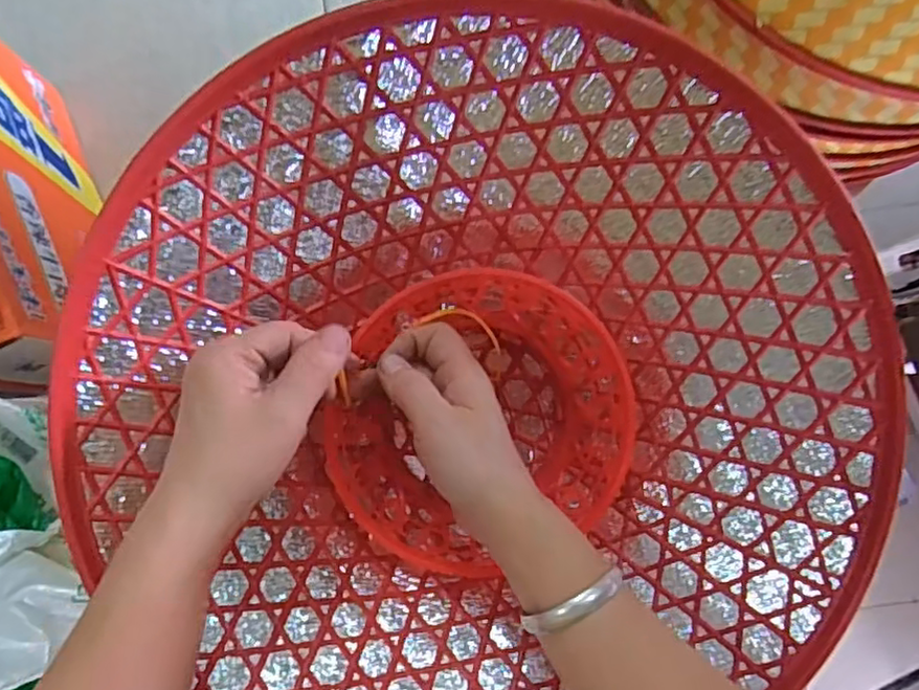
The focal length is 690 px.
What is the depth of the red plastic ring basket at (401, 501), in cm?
44.1
